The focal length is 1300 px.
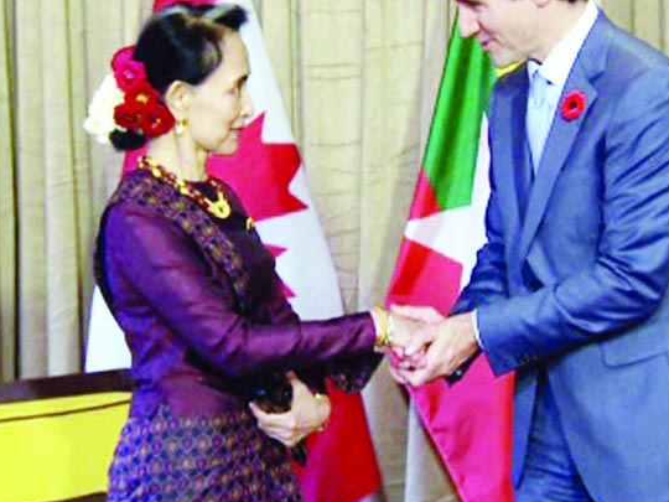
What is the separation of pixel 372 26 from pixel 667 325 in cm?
174

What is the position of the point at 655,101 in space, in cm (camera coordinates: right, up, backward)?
(48, 22, -191)

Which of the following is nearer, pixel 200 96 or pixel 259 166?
pixel 200 96

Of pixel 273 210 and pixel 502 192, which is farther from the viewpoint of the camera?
pixel 273 210

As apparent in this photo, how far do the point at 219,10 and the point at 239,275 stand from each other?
19.4 inches

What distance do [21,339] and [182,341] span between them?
4.54 feet

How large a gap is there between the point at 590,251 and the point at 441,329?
1.16ft

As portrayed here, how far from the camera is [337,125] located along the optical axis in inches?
139

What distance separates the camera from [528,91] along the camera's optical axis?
85.2 inches

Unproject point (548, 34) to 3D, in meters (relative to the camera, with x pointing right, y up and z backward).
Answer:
(0.34, 0.35, -2.06)

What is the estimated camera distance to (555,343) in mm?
1998

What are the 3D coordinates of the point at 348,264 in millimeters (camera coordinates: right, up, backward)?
(40, -37, -3584)

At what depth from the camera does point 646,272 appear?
6.21 feet

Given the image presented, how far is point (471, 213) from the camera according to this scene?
322 cm

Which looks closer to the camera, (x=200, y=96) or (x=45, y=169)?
(x=200, y=96)

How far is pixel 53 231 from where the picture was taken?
3.43 m

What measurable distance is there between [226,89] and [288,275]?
0.99m

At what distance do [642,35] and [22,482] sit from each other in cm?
185

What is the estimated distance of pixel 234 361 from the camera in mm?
2179

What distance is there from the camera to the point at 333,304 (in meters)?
3.28

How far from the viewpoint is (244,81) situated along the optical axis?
2376mm
